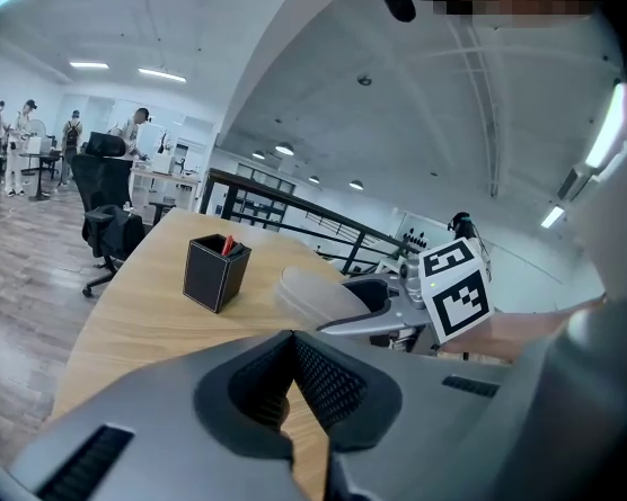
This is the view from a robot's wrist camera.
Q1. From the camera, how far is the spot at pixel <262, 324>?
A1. about 31.9 centimeters

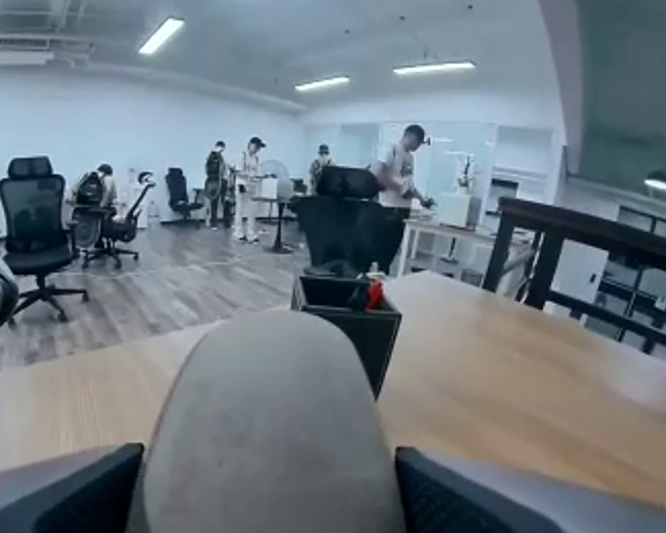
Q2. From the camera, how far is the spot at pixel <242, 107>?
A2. about 613.0 centimeters

